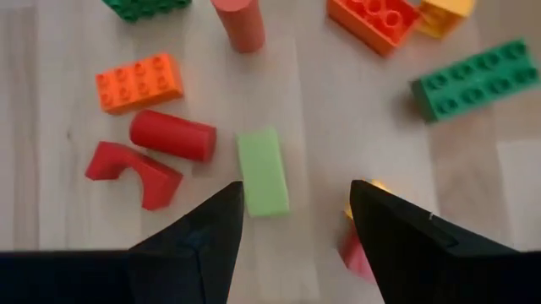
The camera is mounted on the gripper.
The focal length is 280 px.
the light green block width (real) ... 2.9 centimeters.
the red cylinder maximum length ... 6.2 centimeters.
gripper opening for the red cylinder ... 2.8 centimeters.
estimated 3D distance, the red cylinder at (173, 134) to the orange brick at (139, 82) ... 5.4 centimeters.
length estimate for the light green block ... 6.0 centimeters.
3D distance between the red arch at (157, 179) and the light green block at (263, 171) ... 7.7 centimeters.
